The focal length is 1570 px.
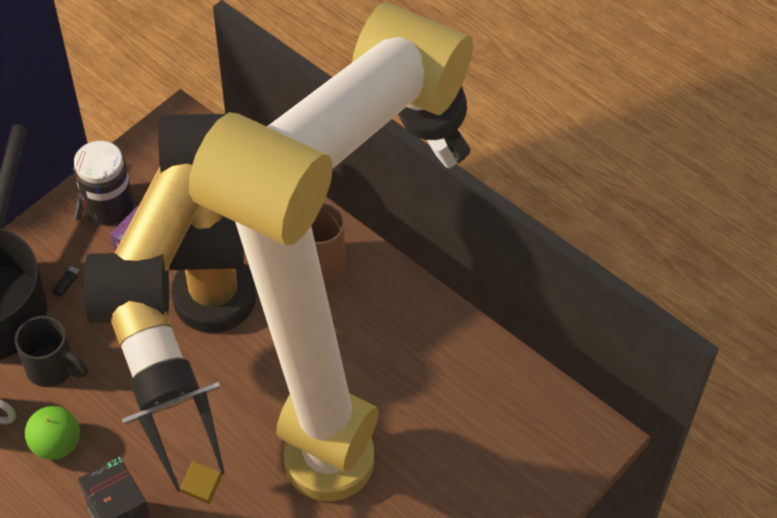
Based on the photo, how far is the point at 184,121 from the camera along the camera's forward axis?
80.96 inches

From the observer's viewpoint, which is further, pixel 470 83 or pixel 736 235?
pixel 470 83

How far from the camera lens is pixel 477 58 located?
12.325ft

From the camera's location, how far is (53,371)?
2167 millimetres

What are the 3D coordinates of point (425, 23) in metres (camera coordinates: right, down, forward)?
(0.039, -0.252, 1.678)

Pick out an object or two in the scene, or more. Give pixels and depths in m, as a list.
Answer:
- mug (47, 352): 2.221 m
- jar (104, 182): 2.264 m

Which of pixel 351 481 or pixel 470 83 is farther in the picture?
pixel 470 83

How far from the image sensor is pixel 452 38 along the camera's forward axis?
166.1 cm

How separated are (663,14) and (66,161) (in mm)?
1611

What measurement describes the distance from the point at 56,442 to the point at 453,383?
1.806 ft

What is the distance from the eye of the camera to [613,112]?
3.670 m

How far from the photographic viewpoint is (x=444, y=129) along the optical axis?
182.4cm

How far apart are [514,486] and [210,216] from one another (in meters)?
0.546

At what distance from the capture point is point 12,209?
2910 millimetres

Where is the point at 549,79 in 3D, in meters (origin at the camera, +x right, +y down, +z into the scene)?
(0.381, -0.425, 3.723)

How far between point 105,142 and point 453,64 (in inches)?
30.78

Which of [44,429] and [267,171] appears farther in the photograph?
[44,429]

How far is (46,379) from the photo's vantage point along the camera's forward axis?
7.140 feet
